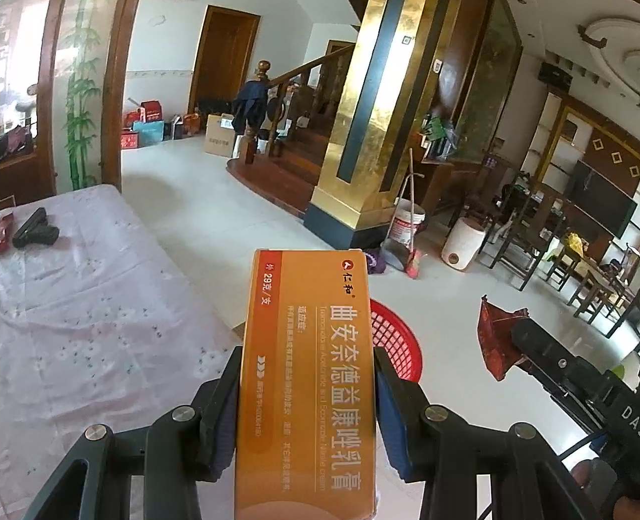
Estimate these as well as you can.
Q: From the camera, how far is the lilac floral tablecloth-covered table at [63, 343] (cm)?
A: approx. 28.9 cm
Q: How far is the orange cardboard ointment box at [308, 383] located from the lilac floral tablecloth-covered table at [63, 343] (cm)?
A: approx. 39.8 cm
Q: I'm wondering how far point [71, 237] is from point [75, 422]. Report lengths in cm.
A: approx. 40.7 cm
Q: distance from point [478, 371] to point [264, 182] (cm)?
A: approx. 236.9 cm
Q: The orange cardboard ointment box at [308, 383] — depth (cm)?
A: approx. 8.7 cm
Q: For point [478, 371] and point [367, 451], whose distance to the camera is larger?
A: point [478, 371]
